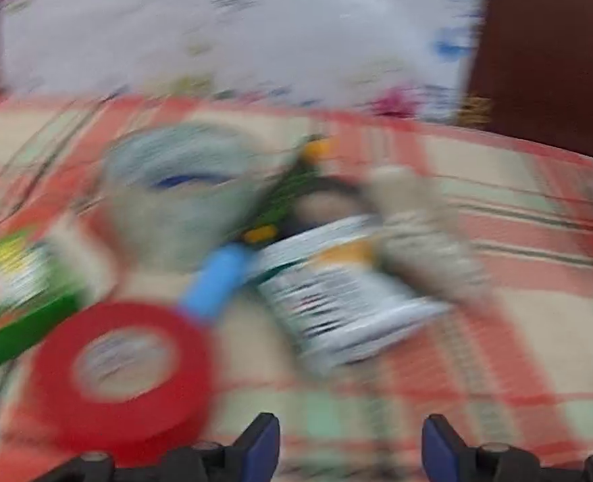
Work out how far the blue-capped tube at <219, 279> is from the camera's viewpoint. [inches]
Answer:
8.2 in
distance from camera to the red tape roll at <124, 367> (inches)?
Answer:
6.5 in
does the camera sit more than 10 in from the green box at <14, 299>
Answer:
no
